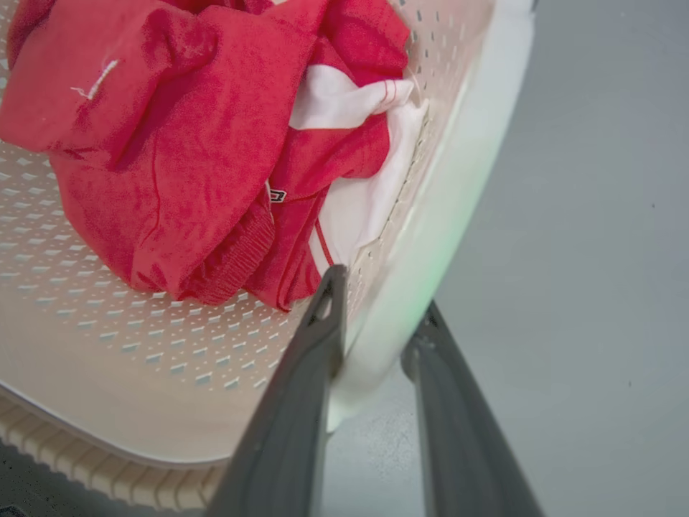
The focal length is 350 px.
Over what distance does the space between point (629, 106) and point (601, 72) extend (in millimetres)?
29

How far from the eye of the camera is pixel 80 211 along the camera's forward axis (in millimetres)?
198

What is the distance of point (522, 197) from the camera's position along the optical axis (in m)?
0.239

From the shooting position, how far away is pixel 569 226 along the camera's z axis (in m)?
0.234

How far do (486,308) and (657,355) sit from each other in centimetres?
12.3

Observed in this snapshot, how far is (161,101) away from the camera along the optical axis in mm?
184

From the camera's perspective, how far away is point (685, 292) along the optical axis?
0.223 metres

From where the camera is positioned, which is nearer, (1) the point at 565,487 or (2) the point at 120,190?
(2) the point at 120,190

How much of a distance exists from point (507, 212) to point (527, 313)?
0.073m

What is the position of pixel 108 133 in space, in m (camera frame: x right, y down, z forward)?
(-0.119, -0.063, 0.182)

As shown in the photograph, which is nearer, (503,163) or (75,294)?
(75,294)

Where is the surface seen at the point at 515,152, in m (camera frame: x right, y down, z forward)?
(0.118, -0.073, 0.237)

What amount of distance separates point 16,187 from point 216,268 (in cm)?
12.5

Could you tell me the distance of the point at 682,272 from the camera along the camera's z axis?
8.75 inches

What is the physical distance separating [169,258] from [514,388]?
23.9 centimetres

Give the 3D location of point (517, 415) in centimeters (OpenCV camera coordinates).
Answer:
(12.4, 11.3, 24.7)

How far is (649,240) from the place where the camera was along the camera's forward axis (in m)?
0.225

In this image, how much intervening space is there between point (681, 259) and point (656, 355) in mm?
69

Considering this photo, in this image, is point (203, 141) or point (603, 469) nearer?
point (203, 141)

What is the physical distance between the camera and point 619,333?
0.766 ft

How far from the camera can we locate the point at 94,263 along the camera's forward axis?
0.205 m
